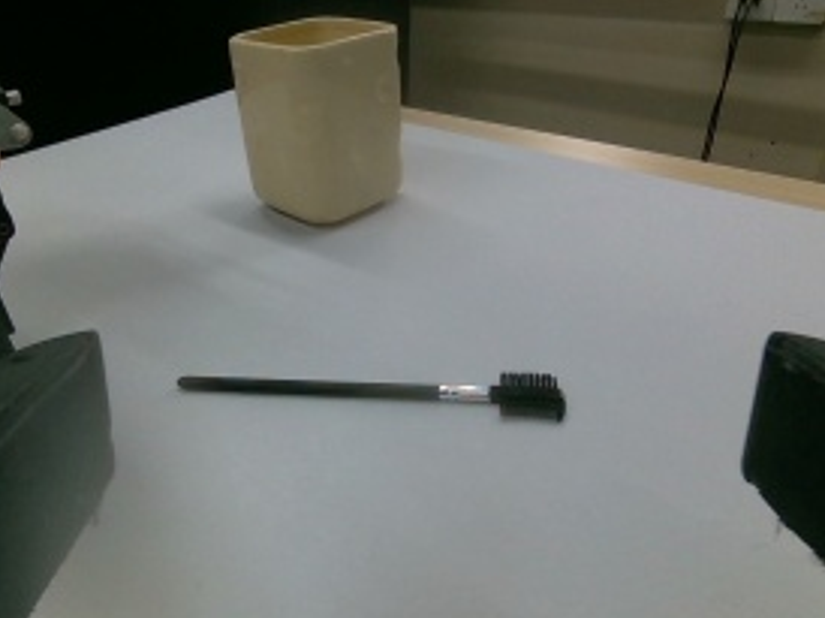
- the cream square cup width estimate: 10 cm
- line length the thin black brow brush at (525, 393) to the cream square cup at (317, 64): 21 cm
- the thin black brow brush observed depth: 26 cm
